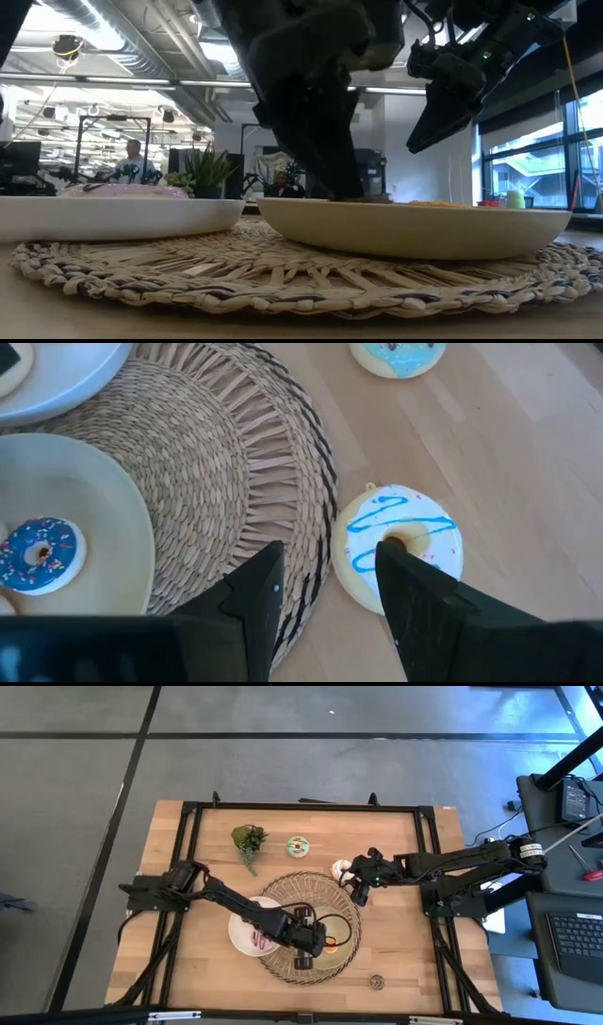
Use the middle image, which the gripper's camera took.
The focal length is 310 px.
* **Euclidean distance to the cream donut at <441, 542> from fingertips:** 0.108 metres.
